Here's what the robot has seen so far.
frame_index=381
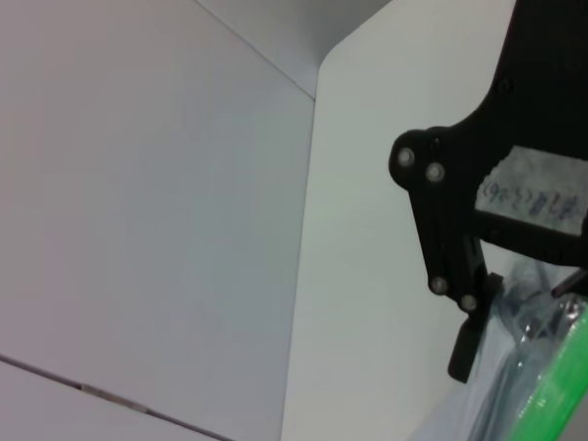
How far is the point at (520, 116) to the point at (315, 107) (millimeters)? Approx. 547mm
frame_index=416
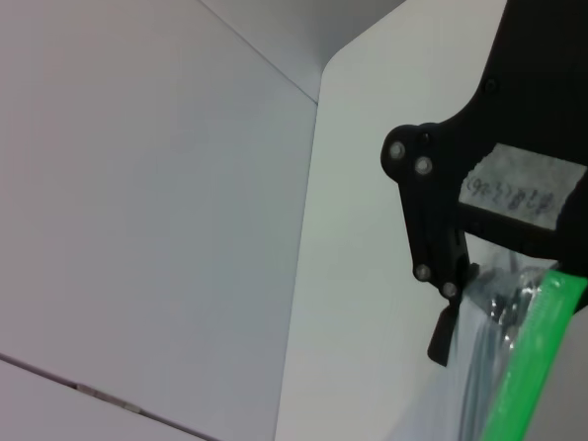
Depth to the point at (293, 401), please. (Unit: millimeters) Approx. 465mm
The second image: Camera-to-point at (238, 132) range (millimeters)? Approx. 569mm
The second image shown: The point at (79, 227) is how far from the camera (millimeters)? Approx. 408mm
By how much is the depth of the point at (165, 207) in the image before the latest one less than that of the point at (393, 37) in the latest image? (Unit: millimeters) 168mm
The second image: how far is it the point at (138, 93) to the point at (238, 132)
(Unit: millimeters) Approx. 108mm
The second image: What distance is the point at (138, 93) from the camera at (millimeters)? Approx. 494mm
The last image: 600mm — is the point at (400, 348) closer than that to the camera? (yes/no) Yes
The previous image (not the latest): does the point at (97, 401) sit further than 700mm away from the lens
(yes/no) No
